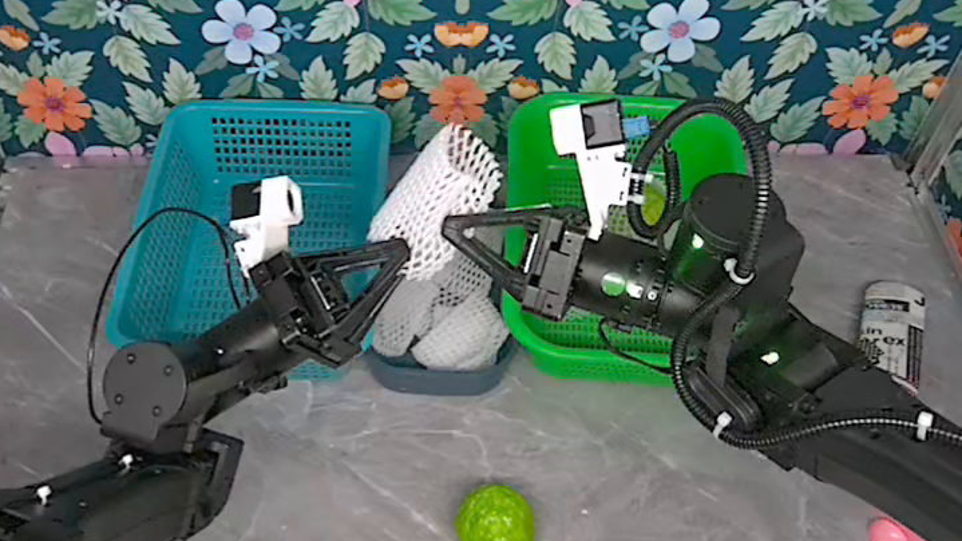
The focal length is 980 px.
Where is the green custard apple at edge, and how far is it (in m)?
(498, 525), 0.870 m
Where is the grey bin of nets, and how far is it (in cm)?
(402, 376), 102.3 cm
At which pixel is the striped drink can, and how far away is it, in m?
(895, 311), 1.041 m
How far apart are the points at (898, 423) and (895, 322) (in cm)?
56.5
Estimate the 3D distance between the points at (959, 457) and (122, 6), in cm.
91.6
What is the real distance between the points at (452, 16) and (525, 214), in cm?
51.2
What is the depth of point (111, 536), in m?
0.572
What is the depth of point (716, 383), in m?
0.599
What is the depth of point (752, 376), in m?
0.592
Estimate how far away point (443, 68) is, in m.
1.160
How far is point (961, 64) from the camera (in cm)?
113.9
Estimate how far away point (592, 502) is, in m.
0.943
